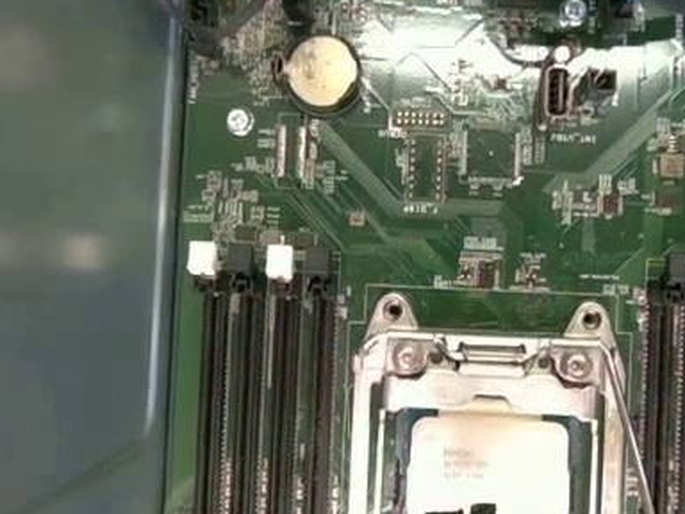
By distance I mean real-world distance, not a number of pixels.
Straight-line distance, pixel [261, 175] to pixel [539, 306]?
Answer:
8.7 cm
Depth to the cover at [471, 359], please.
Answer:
19.1 cm
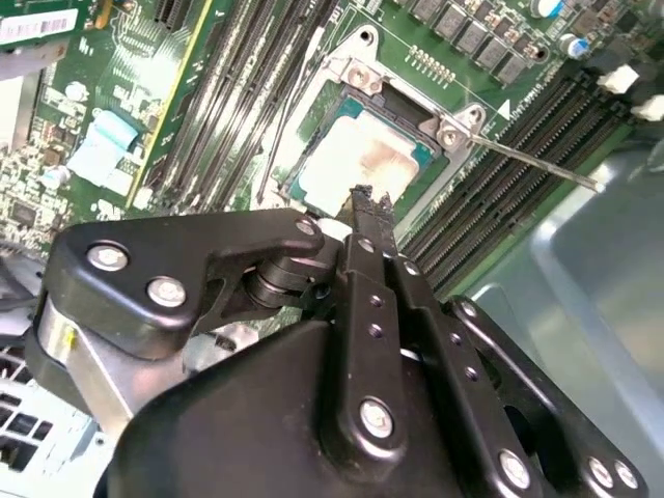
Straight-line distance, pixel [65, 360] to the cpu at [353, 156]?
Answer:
13.4 cm
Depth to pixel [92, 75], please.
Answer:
17.0 cm
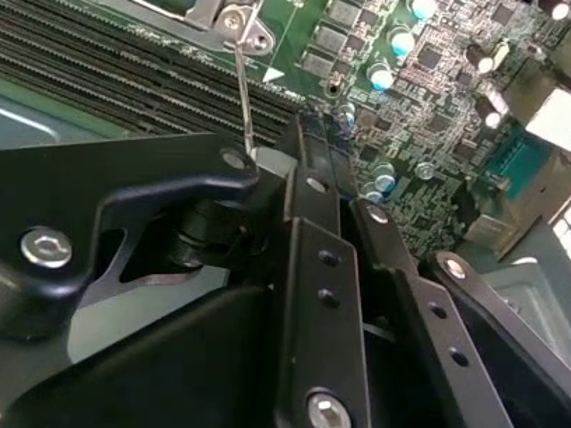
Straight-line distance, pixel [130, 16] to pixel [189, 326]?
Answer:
15.1 cm
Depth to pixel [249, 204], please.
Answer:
11.1 cm
